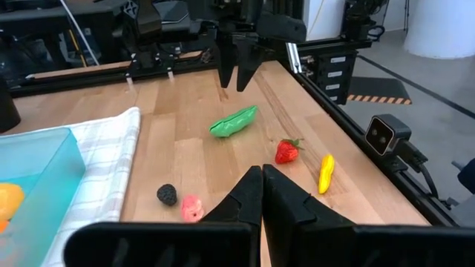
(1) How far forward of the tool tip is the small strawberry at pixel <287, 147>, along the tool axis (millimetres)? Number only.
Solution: 214
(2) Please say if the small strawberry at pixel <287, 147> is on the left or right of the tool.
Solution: right
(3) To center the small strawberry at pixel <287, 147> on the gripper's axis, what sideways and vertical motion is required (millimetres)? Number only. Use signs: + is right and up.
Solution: 56, -74
